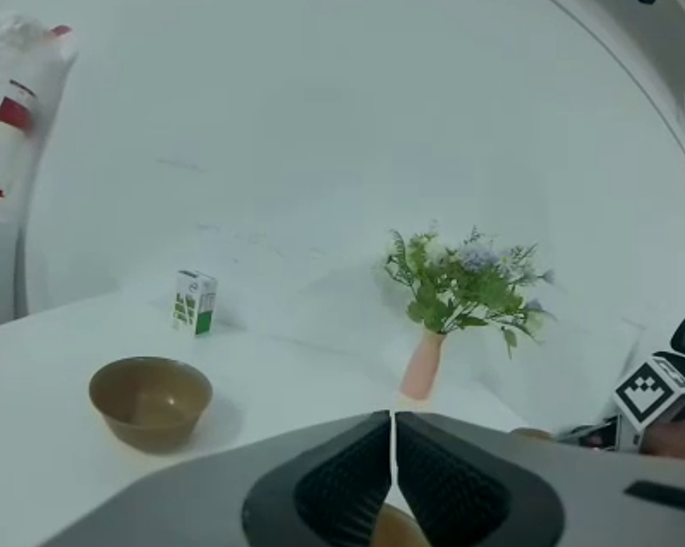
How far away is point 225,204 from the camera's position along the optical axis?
53.5cm

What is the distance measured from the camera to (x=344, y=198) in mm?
548

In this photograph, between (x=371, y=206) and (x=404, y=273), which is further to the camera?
(x=371, y=206)

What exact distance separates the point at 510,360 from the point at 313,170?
717mm

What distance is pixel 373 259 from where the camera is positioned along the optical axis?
0.563 meters

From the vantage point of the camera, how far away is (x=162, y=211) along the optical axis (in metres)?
0.527

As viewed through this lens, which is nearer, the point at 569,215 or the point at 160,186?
the point at 160,186

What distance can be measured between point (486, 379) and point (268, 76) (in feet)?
3.098

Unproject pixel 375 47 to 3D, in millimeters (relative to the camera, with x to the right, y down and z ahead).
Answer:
(57, -556, 518)

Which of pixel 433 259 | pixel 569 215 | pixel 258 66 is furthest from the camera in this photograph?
pixel 569 215

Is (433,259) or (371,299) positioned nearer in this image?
(433,259)

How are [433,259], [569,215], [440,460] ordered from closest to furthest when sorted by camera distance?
[440,460] → [433,259] → [569,215]

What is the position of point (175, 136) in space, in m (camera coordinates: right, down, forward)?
(-0.382, -0.304, 0.514)

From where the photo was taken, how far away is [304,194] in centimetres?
54.2

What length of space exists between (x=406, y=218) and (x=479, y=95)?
1.334 ft

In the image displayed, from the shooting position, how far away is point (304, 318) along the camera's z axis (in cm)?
56.6

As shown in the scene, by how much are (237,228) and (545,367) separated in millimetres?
934

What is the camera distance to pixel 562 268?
59.9 cm

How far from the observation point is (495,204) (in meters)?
0.570

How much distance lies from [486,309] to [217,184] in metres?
0.585

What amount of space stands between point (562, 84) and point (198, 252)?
1.156m

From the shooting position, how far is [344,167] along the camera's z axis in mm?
542

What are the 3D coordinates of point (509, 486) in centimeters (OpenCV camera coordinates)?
(3.9, 5.3, 4.4)
